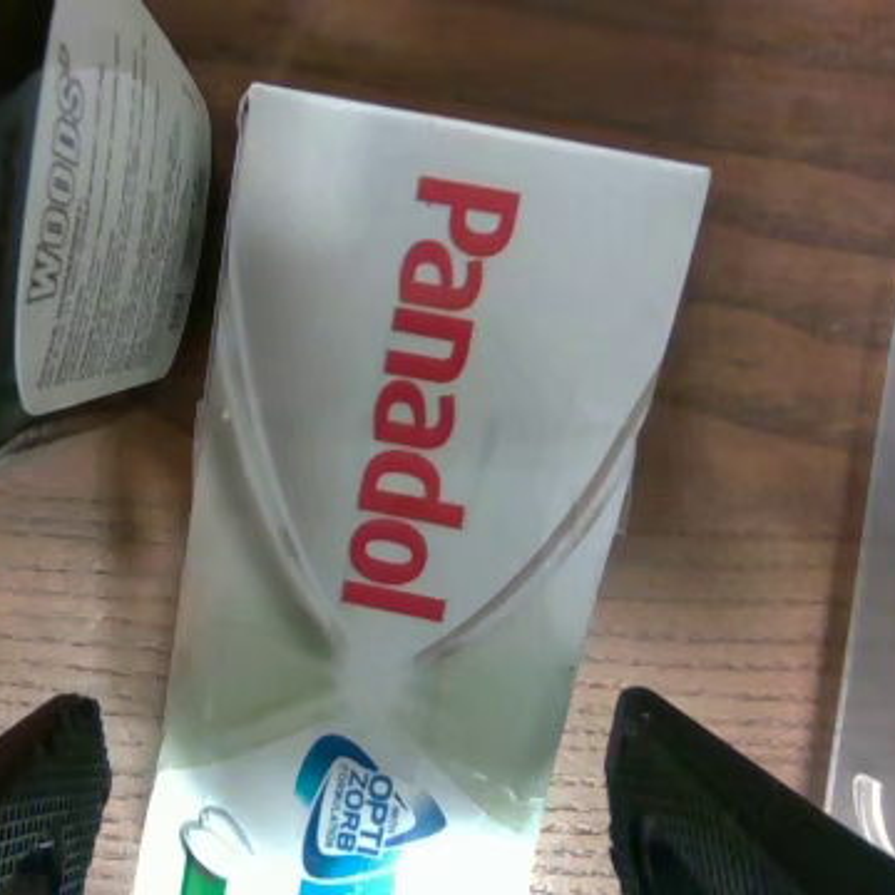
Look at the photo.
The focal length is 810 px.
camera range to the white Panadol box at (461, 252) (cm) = 8.5
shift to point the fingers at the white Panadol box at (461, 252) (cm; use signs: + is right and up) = (+1.4, +5.3)
